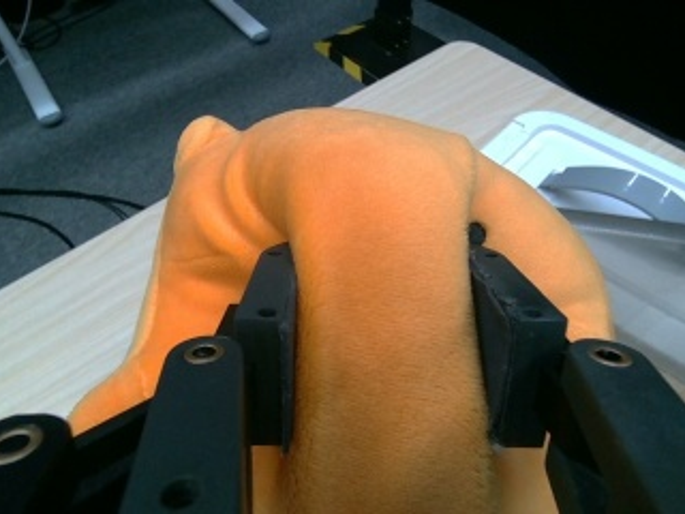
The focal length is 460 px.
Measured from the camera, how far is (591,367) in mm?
69

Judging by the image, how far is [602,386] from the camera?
65 mm

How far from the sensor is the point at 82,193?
1.24m

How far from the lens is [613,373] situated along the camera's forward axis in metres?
0.07

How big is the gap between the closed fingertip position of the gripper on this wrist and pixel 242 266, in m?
0.04

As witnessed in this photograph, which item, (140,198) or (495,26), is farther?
(495,26)

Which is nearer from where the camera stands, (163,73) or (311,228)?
(311,228)

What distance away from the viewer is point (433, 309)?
0.291ft

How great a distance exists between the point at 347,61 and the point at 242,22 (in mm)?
440

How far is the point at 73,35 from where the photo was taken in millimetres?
1696

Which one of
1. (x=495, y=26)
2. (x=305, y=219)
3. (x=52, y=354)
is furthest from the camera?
(x=495, y=26)

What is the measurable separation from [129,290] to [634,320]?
1.143ft

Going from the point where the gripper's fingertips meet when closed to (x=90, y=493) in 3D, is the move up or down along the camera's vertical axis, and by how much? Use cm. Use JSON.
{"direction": "down", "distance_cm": 2.6}

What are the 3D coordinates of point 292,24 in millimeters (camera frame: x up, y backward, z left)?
(864, -1711, 187)

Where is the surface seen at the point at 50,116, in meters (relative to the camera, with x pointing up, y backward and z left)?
(0.424, -1.377, 0.883)

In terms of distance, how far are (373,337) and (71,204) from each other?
4.447 ft

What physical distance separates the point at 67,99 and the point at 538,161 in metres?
1.57

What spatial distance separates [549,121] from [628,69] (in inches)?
38.57

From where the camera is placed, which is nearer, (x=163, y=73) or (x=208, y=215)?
(x=208, y=215)

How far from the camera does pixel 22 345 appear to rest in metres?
0.31

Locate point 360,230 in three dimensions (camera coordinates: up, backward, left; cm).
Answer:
(0.5, -9.4, -0.4)

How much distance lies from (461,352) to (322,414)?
2.8 cm

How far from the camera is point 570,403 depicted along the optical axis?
0.07 m

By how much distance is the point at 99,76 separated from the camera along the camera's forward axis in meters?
1.54

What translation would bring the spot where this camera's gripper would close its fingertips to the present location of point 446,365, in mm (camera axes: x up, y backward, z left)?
(-14, 27, -10)

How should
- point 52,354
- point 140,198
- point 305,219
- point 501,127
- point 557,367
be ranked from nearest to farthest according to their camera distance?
point 557,367
point 305,219
point 52,354
point 501,127
point 140,198

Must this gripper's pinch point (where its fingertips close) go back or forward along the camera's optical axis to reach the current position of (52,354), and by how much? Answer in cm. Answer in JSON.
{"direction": "forward", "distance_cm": 19.0}
